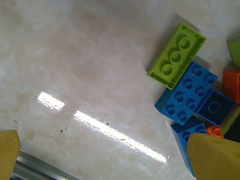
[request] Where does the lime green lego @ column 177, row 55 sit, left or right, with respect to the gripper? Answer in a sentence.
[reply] To center on the lime green lego @ column 177, row 55, the arm must translate right.
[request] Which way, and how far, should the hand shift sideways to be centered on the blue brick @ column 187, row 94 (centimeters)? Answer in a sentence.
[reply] To be in line with the blue brick @ column 187, row 94, the fingertips should slide 8.8 cm to the right.
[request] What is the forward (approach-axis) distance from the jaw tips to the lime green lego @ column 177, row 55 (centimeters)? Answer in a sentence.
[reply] The approach-axis offset between the TCP and the lime green lego @ column 177, row 55 is 10.0 cm.
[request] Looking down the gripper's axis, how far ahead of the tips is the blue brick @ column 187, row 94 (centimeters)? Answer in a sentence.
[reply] The remaining forward travel before the fingers are even with the blue brick @ column 187, row 94 is 8.3 cm.
